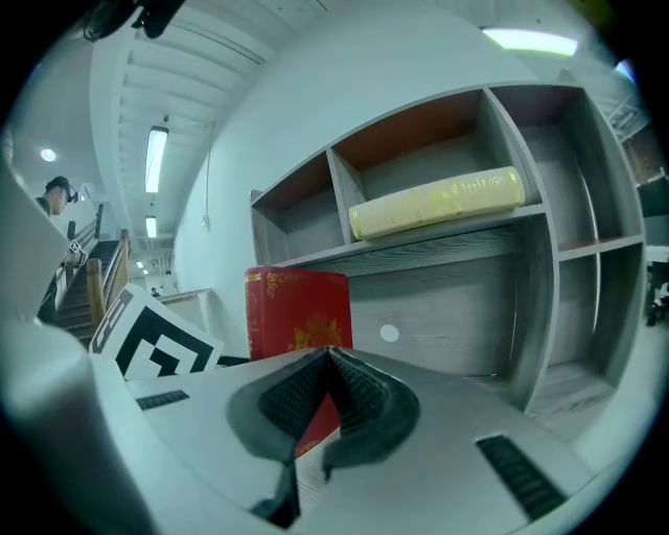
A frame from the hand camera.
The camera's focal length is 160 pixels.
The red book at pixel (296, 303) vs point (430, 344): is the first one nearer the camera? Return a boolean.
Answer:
true
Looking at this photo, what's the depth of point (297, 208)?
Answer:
In this image, the depth of point (297, 208) is roughly 50.5 cm.
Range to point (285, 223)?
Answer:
Along the camera's viewing axis, point (285, 223) is 53.9 cm out.
